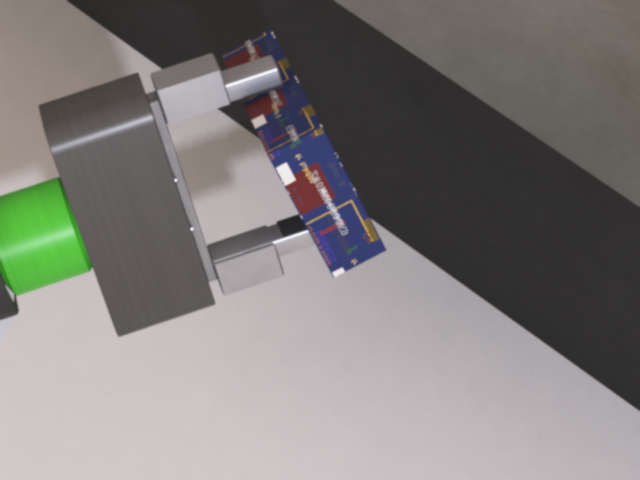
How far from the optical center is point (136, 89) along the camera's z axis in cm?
127.6

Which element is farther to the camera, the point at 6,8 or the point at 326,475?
the point at 6,8

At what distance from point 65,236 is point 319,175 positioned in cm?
16.0

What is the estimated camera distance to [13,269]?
128.5cm

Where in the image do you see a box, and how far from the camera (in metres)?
[308, 163], 1.236 metres

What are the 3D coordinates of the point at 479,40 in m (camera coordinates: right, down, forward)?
(0.194, -0.243, 2.649)

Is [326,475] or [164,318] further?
[326,475]

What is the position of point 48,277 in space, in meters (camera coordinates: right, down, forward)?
(-0.162, 0.022, 1.296)

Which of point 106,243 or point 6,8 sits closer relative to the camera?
point 106,243

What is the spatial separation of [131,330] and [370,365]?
30.8 centimetres

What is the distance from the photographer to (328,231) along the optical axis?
1257mm

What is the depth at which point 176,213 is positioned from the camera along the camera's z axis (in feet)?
4.237

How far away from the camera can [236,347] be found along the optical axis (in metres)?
1.599

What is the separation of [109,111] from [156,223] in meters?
0.075

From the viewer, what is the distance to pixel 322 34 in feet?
4.892

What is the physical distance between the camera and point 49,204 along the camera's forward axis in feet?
4.220

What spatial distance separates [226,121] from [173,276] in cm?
40.8

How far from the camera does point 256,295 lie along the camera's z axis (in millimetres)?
1621
